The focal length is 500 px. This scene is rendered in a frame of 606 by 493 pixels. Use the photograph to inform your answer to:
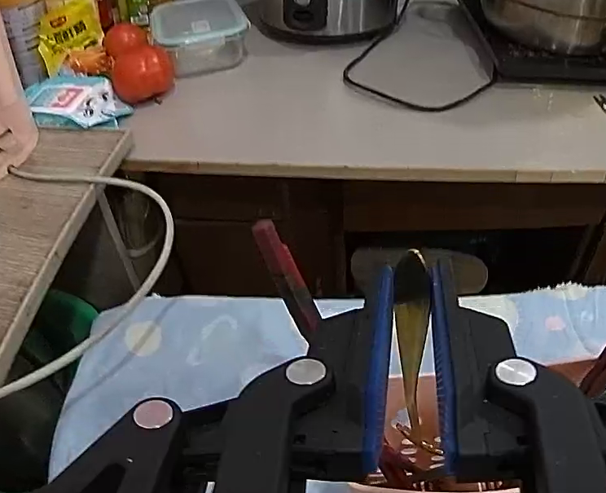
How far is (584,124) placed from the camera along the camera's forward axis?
1.873 ft

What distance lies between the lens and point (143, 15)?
77.2 centimetres

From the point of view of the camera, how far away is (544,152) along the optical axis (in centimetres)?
53.2

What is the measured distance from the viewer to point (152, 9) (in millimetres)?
774

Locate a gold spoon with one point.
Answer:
(410, 325)

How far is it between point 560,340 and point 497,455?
0.38 meters

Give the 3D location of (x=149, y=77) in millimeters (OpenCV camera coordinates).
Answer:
(-214, -214, 626)

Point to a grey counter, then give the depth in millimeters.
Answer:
(451, 121), 587 millimeters

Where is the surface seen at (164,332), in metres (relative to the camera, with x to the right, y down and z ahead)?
(-0.120, 0.076, 0.417)

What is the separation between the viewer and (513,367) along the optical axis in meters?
0.08

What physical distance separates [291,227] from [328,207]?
7.2 cm

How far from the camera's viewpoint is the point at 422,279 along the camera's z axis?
12.3cm

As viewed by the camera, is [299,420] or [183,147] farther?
[183,147]

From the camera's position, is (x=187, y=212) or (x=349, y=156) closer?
(x=349, y=156)

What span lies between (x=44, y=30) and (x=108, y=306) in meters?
0.42

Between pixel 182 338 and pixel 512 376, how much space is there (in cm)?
36.0

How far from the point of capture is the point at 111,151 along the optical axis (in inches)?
20.85

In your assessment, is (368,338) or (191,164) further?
(191,164)

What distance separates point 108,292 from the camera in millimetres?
704
